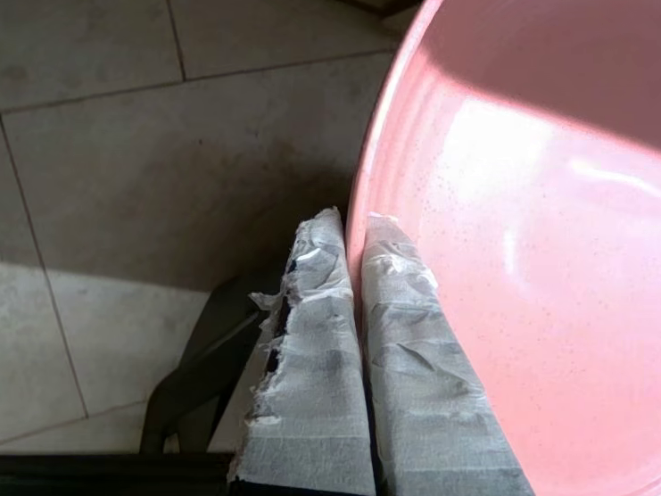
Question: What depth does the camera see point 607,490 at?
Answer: 18.1 cm

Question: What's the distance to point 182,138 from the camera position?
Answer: 61.8 cm

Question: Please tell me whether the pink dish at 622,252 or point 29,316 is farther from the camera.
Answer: point 29,316

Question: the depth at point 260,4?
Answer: 62.4 cm

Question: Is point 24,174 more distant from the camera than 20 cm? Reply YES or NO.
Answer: YES

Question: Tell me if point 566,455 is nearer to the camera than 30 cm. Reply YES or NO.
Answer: YES

